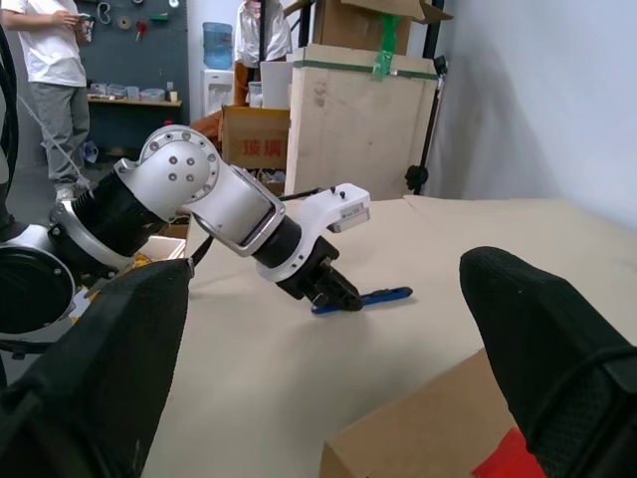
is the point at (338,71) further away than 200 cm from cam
No

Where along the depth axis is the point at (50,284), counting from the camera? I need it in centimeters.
25.7

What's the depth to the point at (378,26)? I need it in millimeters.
1031

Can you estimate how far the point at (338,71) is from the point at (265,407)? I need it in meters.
0.904

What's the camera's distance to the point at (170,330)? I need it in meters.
0.084

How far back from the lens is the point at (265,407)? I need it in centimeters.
29.6

